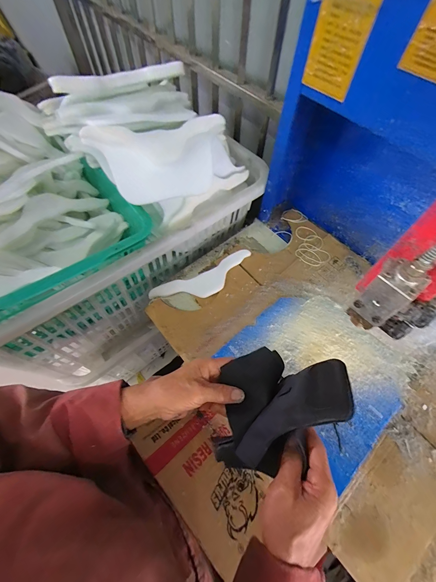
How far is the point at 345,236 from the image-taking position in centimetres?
64.0

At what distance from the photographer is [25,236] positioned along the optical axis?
0.541 m

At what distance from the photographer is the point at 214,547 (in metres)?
0.392

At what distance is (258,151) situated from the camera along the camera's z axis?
0.735 m

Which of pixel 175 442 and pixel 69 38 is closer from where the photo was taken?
pixel 175 442

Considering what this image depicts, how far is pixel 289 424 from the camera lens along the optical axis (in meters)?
0.285

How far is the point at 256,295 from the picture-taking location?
0.581m

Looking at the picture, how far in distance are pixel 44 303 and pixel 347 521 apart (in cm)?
59.8

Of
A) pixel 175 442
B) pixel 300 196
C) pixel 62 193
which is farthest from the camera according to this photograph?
pixel 300 196

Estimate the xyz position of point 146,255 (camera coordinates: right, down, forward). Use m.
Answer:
(-0.140, -0.069, 0.500)

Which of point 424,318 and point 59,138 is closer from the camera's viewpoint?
point 424,318

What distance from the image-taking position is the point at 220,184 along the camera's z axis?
1.895 feet

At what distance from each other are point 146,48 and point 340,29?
0.890 metres

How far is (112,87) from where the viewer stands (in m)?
0.498

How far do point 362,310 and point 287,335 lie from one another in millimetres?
261

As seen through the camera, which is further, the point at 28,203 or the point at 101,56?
the point at 101,56

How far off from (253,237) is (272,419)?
1.550ft

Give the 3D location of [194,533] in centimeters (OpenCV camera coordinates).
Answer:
(-3.7, 37.5, 39.6)

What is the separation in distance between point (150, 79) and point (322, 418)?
2.208ft

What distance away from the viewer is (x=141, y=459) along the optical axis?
0.425 meters

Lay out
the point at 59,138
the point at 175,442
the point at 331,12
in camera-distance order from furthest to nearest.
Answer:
the point at 59,138, the point at 175,442, the point at 331,12

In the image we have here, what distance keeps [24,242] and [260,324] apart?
0.528 m

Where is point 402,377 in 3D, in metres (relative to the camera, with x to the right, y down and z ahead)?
(0.358, 0.168, 0.497)
